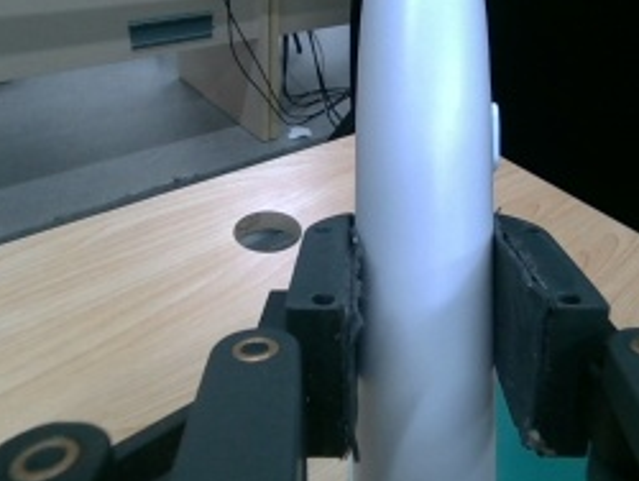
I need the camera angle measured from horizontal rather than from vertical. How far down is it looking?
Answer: 38 deg
